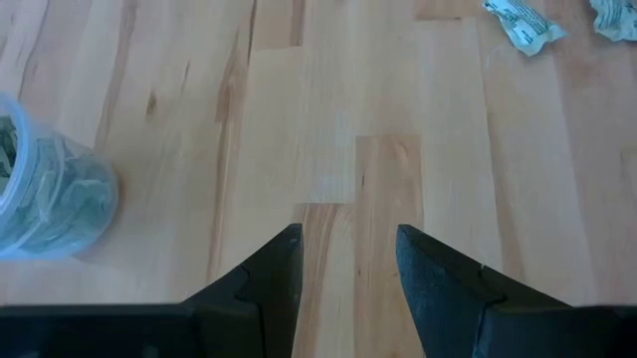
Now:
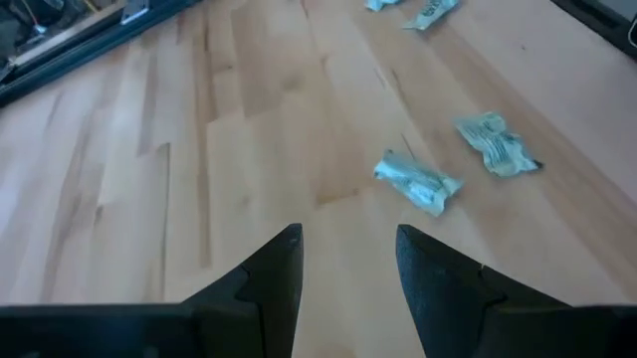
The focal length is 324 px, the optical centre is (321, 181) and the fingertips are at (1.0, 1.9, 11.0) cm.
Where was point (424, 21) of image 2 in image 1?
out of view
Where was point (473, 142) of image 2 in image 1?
[593, 1]
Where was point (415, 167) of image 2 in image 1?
[529, 6]
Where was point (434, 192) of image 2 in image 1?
[536, 34]
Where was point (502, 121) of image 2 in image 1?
out of view
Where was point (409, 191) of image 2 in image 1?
[512, 29]
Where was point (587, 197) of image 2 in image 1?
out of view
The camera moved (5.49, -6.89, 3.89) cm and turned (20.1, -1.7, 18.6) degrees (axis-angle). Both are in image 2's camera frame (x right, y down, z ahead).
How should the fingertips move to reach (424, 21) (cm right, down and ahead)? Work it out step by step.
In image 1: out of view, so can't triangulate
Depth ≈ 27.9 cm
Right of the camera ≈ 9.0 cm
Down from the camera ≈ -14.0 cm
From the fingertips = (right, down, depth) - fingertips = (9.0, -14.0, 27.9) - (1.0, 1.9, 11.0) = (8.0, -15.9, 16.9) cm
Between the fingers? no
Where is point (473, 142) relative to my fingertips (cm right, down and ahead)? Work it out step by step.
In image 1: (593, 1)
Lens distortion: small
Corrected for the turn = (593, 1) rotated by (-20.1, 1.7, -18.6) degrees = (520, 61)
Disparity in y = 61 - 142 = -81 px
Pixels from centre = 61 - 181 = -120 px
Depth = (focal length · move down - pixels from centre · move ahead) / disparity = (324 · (-6.89) - (-120) · 3.89) / (-81) = (-2232.36 - (-466.8)) / (-81) = -1765.56 / (-81) = 21.8 cm
Right of the camera = (x - centre x) · depth / focal length = (473 - 321) · 21.8 / 324 = 10.2 cm
Down from the camera = (y - centre y) · depth / focal length = (142 - 181) · 21.8 / 324 = -2.6 cm
From the fingertips = (right, down, depth) - fingertips = (10.2, -2.6, 21.8) - (1.0, 1.9, 11.0) = (9.2, -4.5, 10.8) cm
Between the fingers? no
